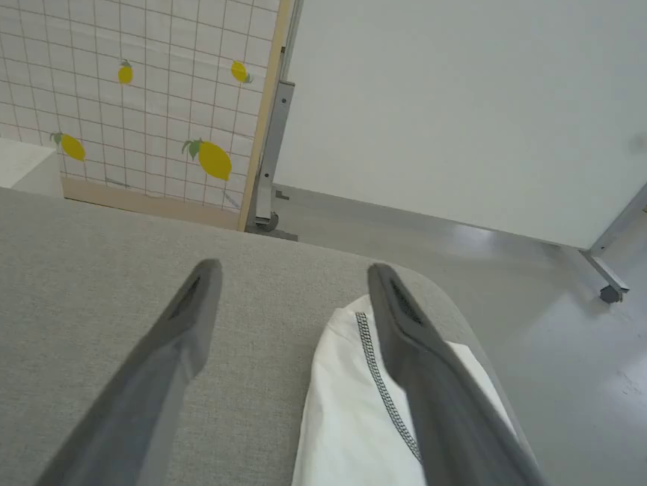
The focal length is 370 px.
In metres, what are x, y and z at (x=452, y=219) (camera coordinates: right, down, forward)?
(0.399, -0.072, 1.200)

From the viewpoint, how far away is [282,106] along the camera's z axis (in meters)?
0.922

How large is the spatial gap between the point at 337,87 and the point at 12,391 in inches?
35.12

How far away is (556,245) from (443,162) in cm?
67.9

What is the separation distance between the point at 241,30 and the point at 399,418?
0.712 metres

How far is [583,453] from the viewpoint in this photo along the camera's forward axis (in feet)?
2.580

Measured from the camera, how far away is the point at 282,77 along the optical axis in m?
0.897

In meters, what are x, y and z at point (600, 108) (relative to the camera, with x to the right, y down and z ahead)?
(0.709, -0.347, 1.006)

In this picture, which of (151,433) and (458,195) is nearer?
(151,433)

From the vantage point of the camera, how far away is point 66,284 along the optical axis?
28.4 cm

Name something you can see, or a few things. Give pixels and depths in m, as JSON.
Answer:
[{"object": "garment", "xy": [354, 418], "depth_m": 0.256}, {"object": "metal stand", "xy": [627, 216], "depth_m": 1.196}]

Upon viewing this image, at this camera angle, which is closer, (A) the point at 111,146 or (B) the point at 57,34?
(B) the point at 57,34

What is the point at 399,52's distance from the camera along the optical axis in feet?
2.910

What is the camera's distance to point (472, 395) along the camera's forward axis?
0.070 meters

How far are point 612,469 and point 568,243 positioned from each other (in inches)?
28.17

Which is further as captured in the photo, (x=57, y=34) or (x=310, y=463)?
(x=57, y=34)

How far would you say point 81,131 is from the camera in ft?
2.567

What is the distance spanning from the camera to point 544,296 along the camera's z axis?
1175 mm
